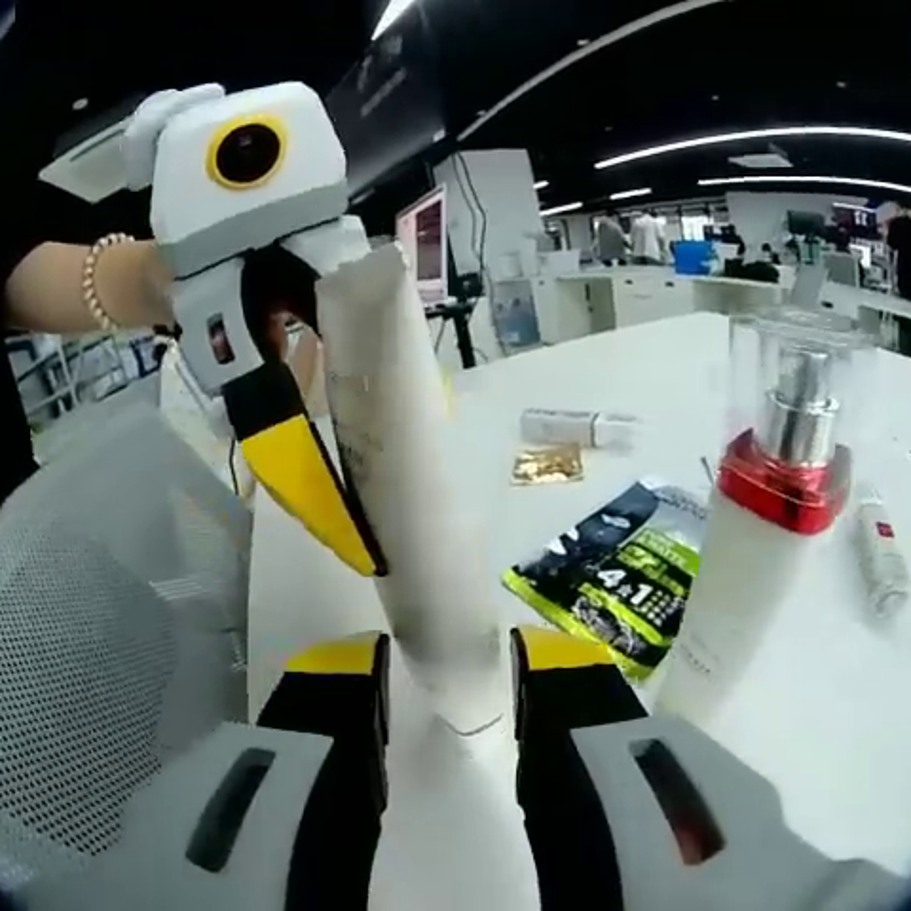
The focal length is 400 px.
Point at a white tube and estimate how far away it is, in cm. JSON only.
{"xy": [382, 369], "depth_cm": 8.1}
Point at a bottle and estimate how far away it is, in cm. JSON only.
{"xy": [786, 503], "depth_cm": 7.0}
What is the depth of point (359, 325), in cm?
7.8
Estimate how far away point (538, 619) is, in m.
0.212
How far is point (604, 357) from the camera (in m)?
0.670
